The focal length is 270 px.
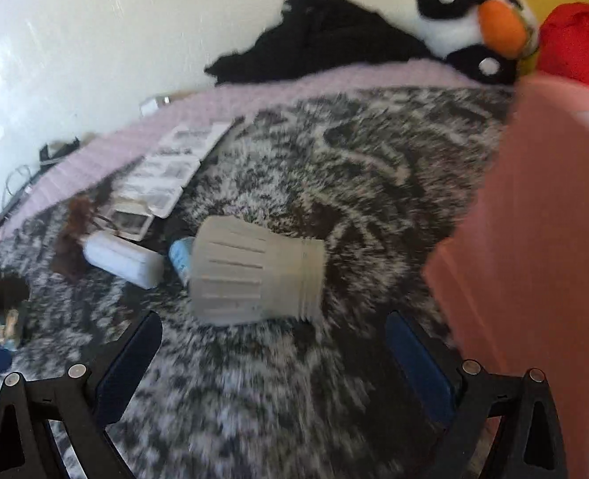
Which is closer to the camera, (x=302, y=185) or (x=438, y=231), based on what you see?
(x=438, y=231)

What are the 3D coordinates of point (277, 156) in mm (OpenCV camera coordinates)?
(-14, -72, 232)

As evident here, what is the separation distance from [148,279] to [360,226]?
0.485 ft

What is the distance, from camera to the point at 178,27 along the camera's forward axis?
330 mm

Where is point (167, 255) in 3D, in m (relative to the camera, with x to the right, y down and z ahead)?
(-0.096, 0.013, 0.191)

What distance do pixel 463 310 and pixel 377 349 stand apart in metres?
0.051

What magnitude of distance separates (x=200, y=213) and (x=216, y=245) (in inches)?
3.77

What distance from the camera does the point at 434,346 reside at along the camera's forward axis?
0.079 metres

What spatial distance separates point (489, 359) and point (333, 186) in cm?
15.9

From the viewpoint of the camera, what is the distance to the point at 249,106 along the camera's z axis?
30.2cm

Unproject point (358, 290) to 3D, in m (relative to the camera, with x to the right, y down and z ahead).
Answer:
(0.039, 0.030, 0.158)

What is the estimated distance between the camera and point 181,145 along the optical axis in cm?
25.2

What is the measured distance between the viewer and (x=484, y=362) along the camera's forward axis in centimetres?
10.4

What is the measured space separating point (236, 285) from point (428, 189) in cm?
16.1

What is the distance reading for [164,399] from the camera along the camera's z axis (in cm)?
13.1

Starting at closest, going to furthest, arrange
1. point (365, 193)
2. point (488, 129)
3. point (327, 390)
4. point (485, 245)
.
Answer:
point (485, 245)
point (327, 390)
point (365, 193)
point (488, 129)

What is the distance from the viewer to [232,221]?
0.450ft

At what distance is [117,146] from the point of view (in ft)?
1.038

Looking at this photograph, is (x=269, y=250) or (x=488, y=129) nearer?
(x=269, y=250)

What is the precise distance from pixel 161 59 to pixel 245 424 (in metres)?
0.530

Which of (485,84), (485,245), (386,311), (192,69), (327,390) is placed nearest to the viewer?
(485,245)

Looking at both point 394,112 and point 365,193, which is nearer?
point 365,193

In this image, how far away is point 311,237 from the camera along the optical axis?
0.600ft
